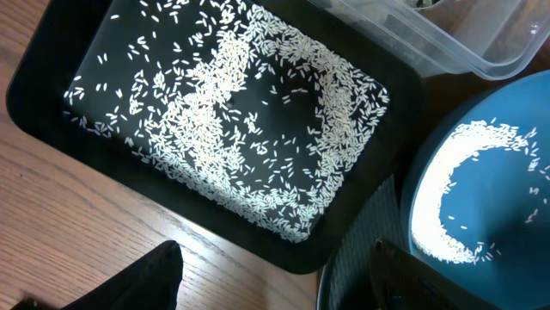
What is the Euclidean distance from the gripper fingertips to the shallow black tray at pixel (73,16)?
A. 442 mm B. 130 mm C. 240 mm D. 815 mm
C
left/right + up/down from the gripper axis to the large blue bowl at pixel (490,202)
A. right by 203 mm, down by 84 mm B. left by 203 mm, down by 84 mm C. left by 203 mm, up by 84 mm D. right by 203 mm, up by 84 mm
A
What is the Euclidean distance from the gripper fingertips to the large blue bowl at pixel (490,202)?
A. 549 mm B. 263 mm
B
